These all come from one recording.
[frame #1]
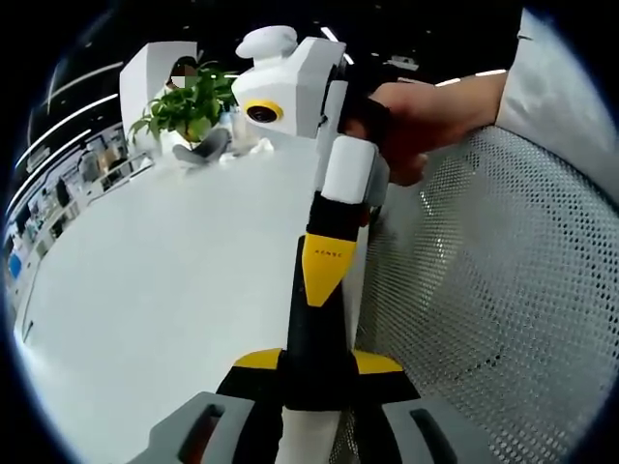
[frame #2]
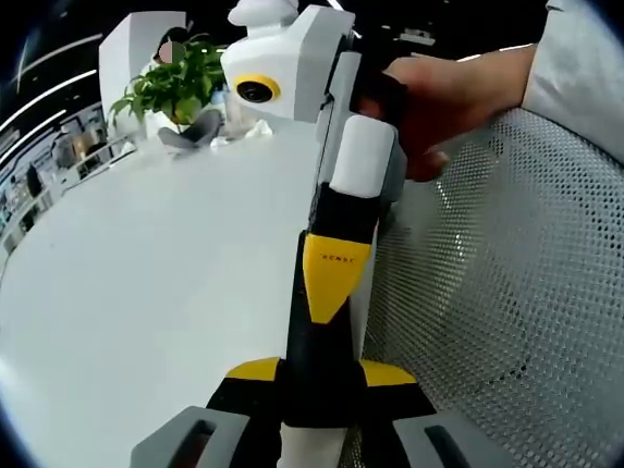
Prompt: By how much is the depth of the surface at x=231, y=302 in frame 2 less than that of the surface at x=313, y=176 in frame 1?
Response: 7.7 inches

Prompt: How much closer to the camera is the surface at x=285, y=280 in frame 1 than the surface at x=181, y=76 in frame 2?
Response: 8.0 inches

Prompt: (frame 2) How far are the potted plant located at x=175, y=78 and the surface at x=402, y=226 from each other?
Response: around 23.8 inches

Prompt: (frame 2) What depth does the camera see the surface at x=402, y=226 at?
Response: around 8.3 inches

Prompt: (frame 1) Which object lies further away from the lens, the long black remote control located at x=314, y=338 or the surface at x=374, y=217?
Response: the surface at x=374, y=217

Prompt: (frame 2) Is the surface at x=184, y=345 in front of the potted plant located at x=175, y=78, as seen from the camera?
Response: yes

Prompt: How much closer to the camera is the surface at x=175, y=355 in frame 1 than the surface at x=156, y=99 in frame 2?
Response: 11.6 inches

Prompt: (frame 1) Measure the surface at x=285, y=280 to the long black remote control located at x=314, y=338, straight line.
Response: around 3.1 inches

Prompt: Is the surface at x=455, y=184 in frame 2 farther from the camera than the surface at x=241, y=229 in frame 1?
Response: no

